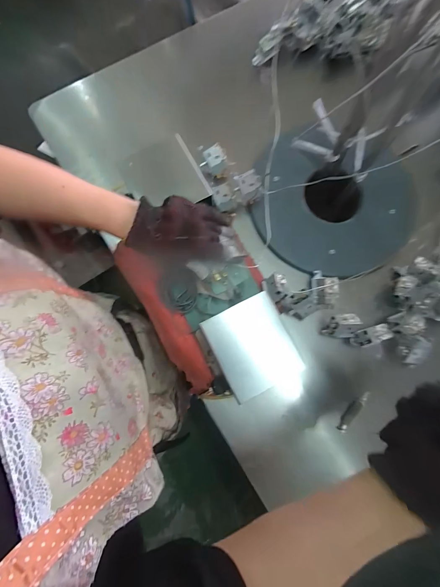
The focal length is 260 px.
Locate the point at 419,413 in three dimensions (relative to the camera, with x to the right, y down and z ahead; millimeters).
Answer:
(222, 134, 295)

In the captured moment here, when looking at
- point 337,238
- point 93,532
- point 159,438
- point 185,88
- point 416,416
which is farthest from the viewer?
point 185,88

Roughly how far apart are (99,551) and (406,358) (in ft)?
1.518

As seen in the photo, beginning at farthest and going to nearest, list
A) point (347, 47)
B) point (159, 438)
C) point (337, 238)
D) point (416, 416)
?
point (347, 47) → point (337, 238) → point (159, 438) → point (416, 416)

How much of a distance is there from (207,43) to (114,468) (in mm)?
783

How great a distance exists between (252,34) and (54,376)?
2.431ft

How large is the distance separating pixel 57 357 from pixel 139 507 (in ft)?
0.491

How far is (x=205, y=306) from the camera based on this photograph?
1.519 ft

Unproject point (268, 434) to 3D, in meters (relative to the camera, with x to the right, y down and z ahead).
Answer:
(0.083, 0.239, 0.449)

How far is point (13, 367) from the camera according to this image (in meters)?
0.189

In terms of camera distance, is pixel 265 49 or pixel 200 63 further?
pixel 200 63

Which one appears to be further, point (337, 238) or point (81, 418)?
point (337, 238)

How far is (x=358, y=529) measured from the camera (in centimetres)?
26.4

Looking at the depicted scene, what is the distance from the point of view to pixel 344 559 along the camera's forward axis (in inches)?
9.82

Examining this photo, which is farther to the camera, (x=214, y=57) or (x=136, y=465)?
(x=214, y=57)

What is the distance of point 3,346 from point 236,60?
2.293 ft

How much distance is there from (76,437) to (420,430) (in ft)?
1.122

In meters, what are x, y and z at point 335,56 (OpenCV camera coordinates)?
(0.244, -0.500, 0.559)

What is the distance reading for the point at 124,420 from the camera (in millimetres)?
245

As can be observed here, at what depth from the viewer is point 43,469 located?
180 mm

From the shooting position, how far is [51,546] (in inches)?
6.64

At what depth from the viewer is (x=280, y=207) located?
1.610ft

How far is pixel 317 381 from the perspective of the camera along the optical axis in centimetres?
47.4
